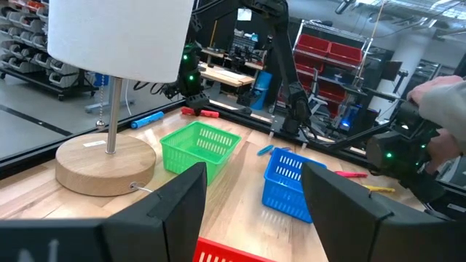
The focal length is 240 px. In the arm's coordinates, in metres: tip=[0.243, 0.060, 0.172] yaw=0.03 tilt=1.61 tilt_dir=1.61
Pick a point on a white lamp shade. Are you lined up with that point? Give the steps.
White lamp shade: at (117, 37)
Going straight down, the gripper lands: below the image
Offset right in the image ≈ -0.157 m
Offset up in the image ≈ 0.182 m
Image right, in the arm's axes = (cos(yaw), sin(yaw)) = (cos(0.03), sin(0.03)) = (1.000, 0.030)
Image up, in the arm's axes = (-sin(yaw), cos(yaw)) = (-0.030, 1.000)
Move = offset right · image right + offset up · image up = -0.157 · (1.000, 0.030) + 0.182 · (-0.030, 1.000) = (-0.162, 0.177) m
Target = tip + move = (0.243, 0.060) + (-0.162, 0.177) = (0.081, 0.237) m
Length of the move = √((-0.162)² + 0.177²) = 0.240 m
Lined up (within 0.02 m)? 0.240 ≥ 0.02, so no
